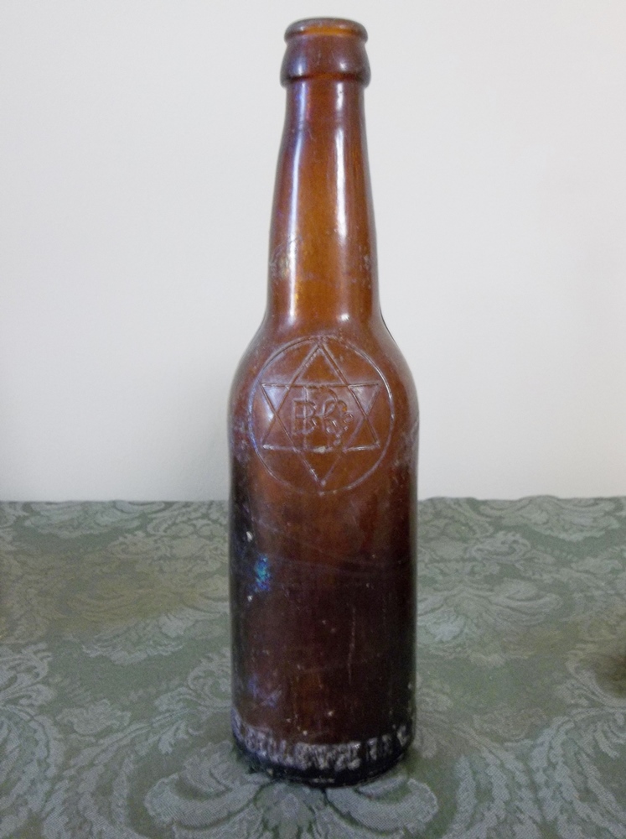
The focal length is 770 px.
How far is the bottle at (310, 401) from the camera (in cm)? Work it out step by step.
Edge pixels: (325, 19), (320, 782)
Real span ≈ 25.7 cm
Apparent span = sqrt((325 - 320)^2 + (782 - 19)^2) = 763 px
Distance = focal length * real span / apparent span = 770 * 25.7 / 763 = 25.9 cm
